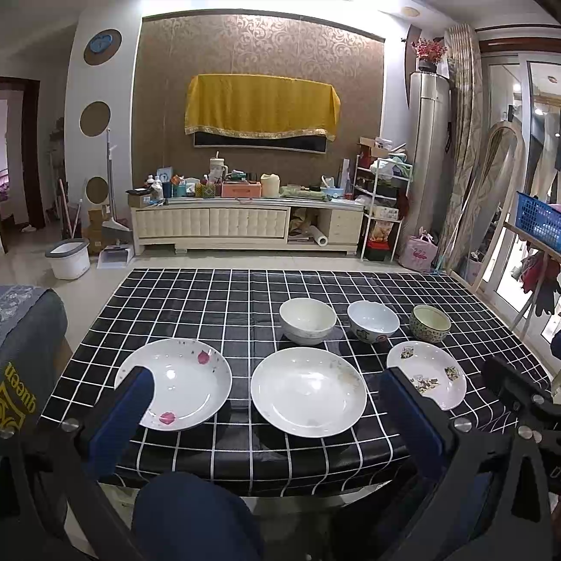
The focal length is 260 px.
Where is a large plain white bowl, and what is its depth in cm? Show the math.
Location: (307, 320)
Endpoints: (279, 316), (333, 327)
Apparent span = √((333 − 279)² + (327 − 316)²) = 55 px
True span ≈ 11.0 cm
Depth = focal length × true span ÷ apparent span = 260 × 11.0 ÷ 55 = 52.0 cm
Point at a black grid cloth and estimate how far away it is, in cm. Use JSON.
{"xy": [230, 310], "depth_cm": 59.7}
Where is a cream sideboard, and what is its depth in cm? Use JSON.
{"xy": [184, 222], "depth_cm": 177.3}
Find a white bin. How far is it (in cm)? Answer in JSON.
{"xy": [69, 260], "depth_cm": 138.4}
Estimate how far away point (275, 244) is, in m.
1.951
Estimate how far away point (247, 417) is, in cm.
36.0
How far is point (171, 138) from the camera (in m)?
1.767
